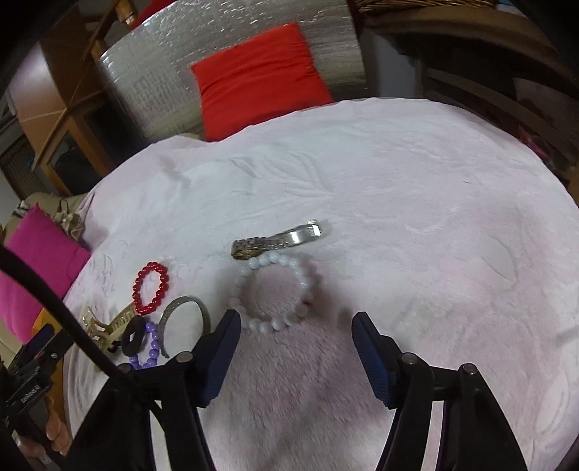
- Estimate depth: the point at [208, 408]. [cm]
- roughly 12.8 centimetres
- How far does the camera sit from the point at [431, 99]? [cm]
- roughly 60.3 centimetres
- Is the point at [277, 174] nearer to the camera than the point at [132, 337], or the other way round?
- the point at [132, 337]
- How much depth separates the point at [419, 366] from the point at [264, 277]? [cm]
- roughly 11.1 centimetres
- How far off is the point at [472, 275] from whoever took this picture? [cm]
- roughly 12.8 centimetres
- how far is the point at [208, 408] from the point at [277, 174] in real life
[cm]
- roughly 26.3 centimetres
